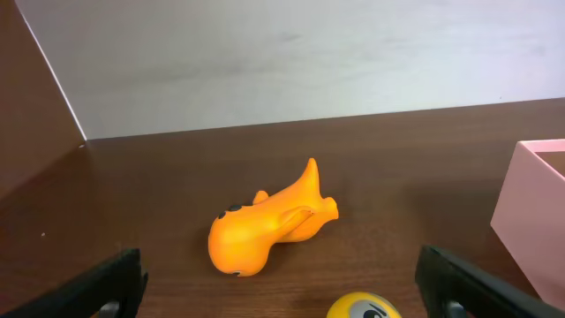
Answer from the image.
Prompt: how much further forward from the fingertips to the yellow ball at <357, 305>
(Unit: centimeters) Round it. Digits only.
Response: 6

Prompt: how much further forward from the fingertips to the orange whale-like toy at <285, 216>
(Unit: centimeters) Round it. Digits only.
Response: 16

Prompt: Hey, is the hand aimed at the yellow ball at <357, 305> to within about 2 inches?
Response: No.

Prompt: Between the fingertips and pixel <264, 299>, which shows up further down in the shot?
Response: Pixel <264, 299>.

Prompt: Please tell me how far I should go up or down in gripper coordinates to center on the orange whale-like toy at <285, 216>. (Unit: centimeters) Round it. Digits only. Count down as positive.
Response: 10

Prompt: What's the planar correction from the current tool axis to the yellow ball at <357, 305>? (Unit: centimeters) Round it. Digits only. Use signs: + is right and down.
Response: 5, 10

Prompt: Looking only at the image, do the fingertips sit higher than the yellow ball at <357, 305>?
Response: Yes.

